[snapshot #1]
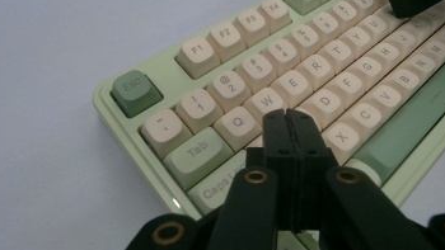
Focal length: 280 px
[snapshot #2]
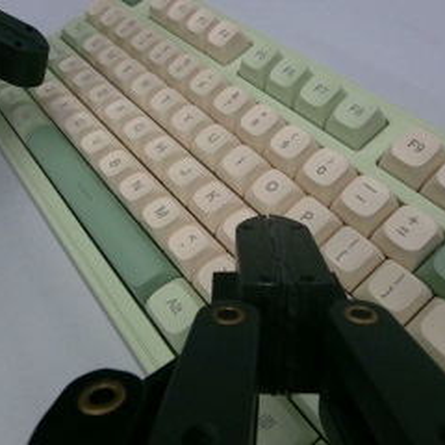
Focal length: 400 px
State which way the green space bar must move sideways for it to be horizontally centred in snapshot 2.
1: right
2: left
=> 1
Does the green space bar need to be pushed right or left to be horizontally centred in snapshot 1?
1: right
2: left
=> 2
